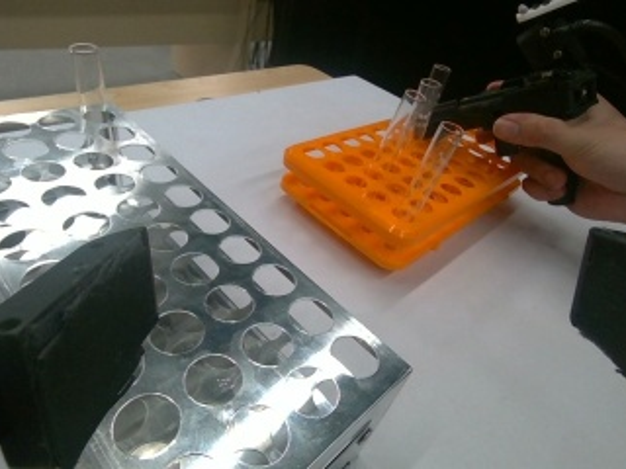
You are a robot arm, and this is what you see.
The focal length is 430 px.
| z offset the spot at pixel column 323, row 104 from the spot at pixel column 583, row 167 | 219 mm. |
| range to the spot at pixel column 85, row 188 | 202 mm. |
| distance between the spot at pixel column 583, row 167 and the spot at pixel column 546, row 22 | 112 mm. |
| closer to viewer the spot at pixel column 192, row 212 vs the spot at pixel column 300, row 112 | The spot at pixel column 192, row 212. |
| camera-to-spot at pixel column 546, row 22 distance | 312 mm. |
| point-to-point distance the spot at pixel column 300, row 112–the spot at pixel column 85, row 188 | 340 mm. |
